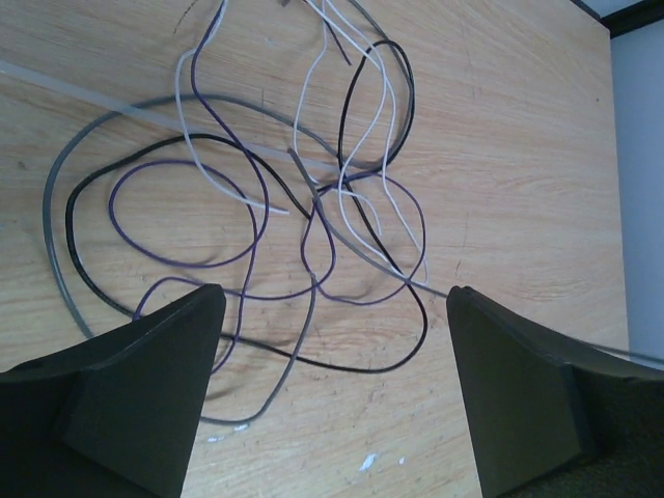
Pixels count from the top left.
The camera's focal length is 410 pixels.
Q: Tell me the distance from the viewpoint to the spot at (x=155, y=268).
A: 0.202 m.
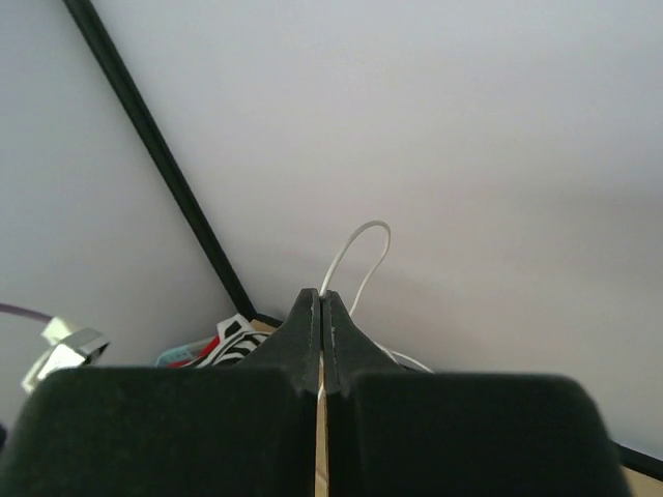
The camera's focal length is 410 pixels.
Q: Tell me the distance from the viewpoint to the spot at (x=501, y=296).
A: 0.531 m.
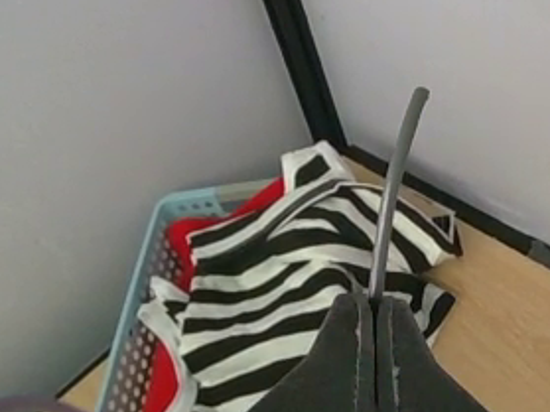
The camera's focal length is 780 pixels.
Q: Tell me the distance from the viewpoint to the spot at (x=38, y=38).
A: 0.720 m.
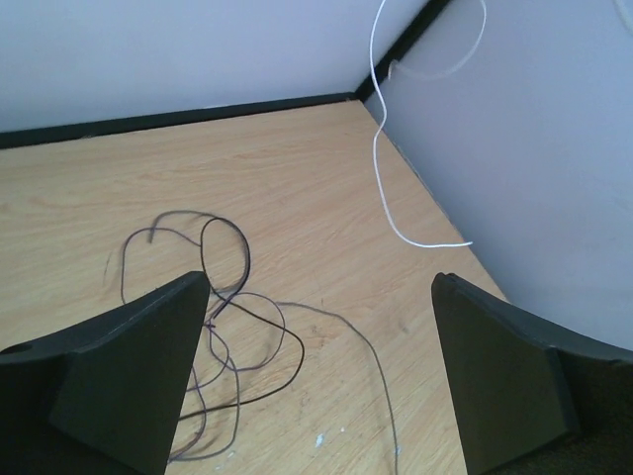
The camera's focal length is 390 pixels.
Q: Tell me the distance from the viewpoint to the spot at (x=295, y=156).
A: 0.663 m.
